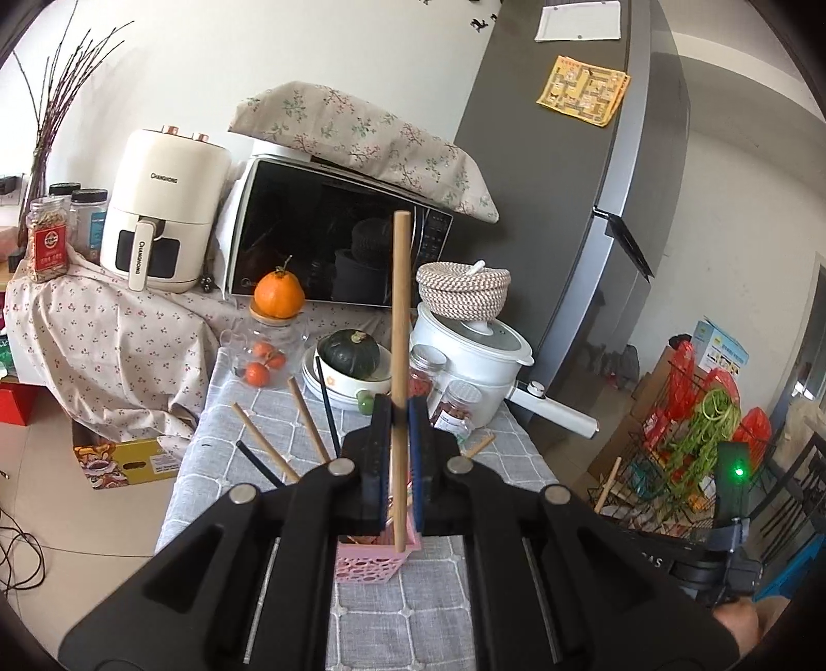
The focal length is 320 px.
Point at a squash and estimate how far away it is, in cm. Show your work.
Pixel: (351, 352)
Edge pixels: (320, 342), (379, 361)
Apparent span = sqrt((379 - 320)**2 + (361 - 342)**2) = 62 px
True span ~ 10.5 cm
Distance = focal length * true span / apparent span = 320 * 10.5 / 62 = 54.2 cm
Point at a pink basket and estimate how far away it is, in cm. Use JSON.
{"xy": [360, 562], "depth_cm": 22.9}
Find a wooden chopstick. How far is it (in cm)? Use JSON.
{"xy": [308, 420], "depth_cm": 24.2}
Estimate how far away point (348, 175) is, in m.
0.52
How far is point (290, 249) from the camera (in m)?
0.53
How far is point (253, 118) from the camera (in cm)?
33.8
